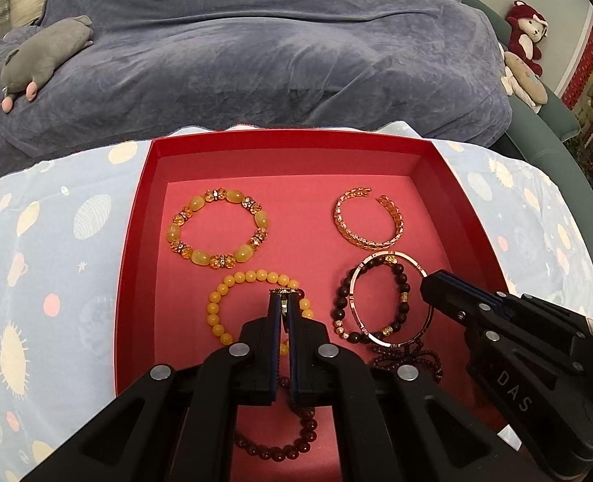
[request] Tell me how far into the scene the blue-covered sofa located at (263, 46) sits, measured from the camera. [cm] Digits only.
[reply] 50
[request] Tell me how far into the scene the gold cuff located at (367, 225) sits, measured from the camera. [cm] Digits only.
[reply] 20
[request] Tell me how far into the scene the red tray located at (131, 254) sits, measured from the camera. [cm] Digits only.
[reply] 12
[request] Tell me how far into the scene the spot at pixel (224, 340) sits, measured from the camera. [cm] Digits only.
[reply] 14
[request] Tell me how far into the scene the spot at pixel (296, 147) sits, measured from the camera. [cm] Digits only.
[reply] 19
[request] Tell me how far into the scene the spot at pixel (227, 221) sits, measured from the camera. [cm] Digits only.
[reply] 18
